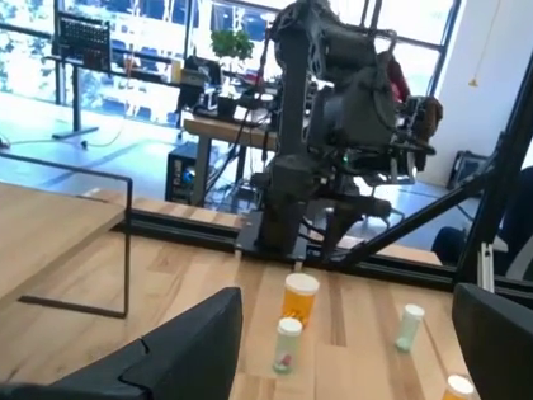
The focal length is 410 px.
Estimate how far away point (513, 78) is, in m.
4.208
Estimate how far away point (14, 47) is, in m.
3.832
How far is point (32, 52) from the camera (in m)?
3.850
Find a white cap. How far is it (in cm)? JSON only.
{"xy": [301, 283], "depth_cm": 54.2}
